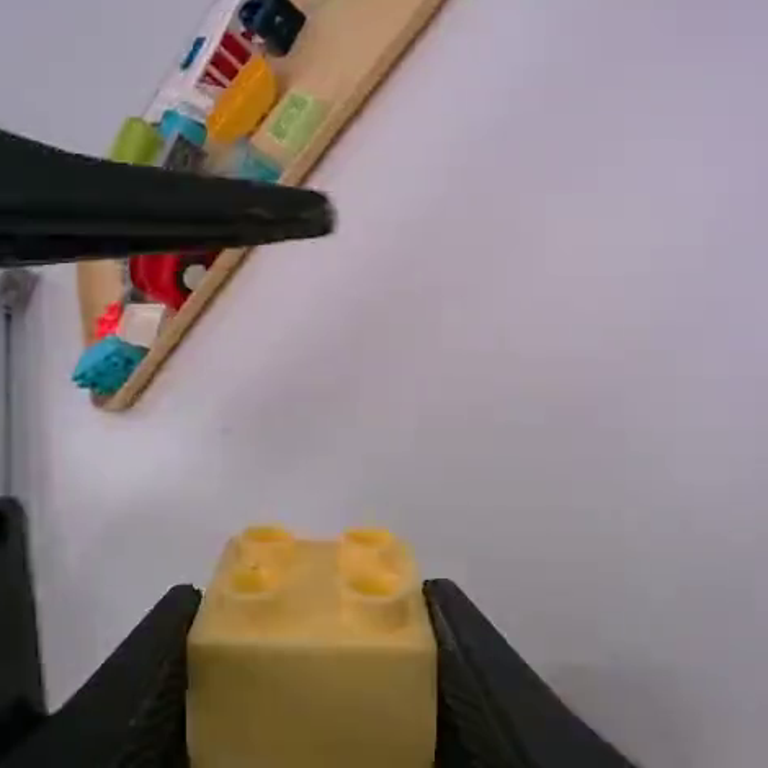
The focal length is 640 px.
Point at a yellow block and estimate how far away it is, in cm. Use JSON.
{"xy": [312, 652], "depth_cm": 7.9}
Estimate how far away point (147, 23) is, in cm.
65.3
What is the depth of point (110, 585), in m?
0.393
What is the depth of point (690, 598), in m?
0.171
